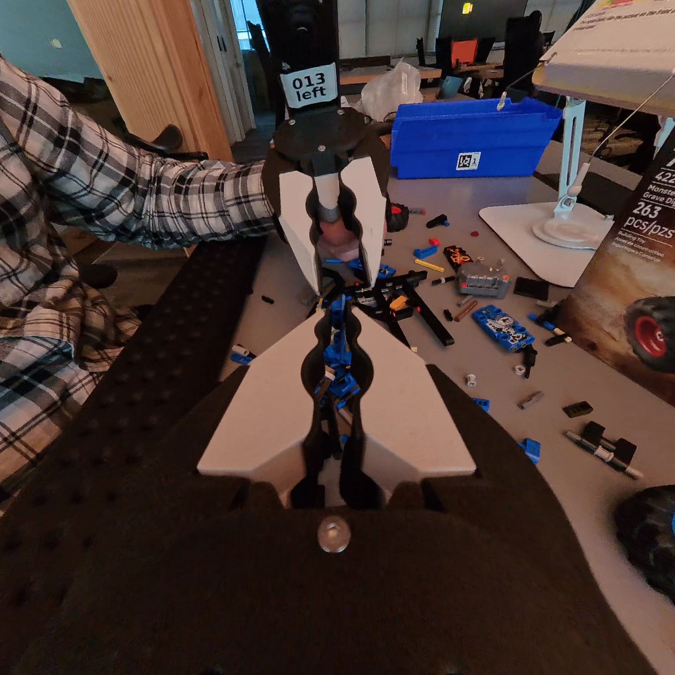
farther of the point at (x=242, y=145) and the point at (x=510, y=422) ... The point at (x=242, y=145).
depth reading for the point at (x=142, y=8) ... 531 mm.
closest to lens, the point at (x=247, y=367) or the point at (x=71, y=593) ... The point at (x=71, y=593).
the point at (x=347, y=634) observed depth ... 39 mm.
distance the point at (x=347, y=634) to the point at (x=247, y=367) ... 70 mm.
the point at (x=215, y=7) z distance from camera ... 3891 mm.
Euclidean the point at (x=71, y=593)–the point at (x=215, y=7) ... 6192 mm.
